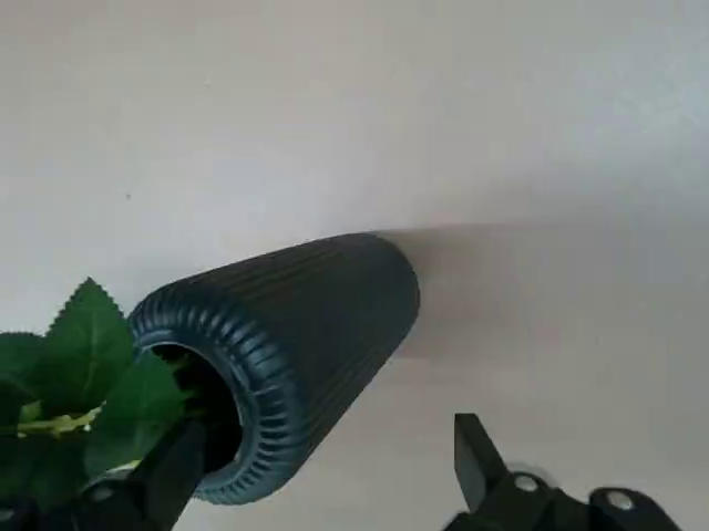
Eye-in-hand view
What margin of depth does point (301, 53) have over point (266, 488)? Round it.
6 inches
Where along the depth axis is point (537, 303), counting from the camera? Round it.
12 inches
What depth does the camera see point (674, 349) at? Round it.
11 inches
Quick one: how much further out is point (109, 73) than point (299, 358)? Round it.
9 inches
